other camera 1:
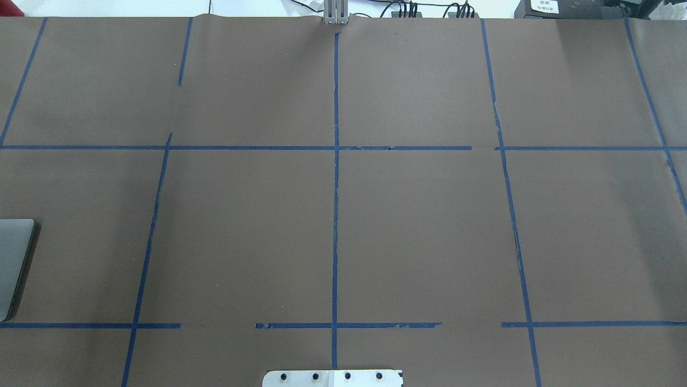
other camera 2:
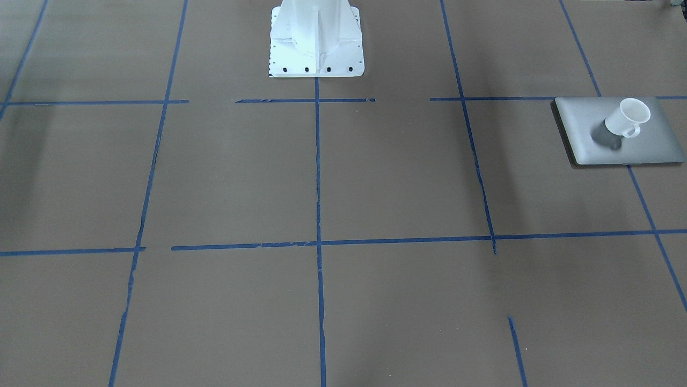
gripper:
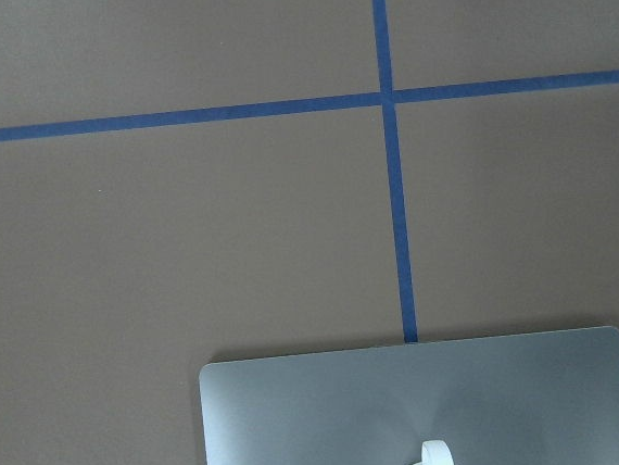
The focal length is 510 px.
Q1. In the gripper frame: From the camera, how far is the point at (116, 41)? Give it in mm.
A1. That's 379 mm.

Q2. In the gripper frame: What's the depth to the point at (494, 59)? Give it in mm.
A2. Its depth is about 366 mm.

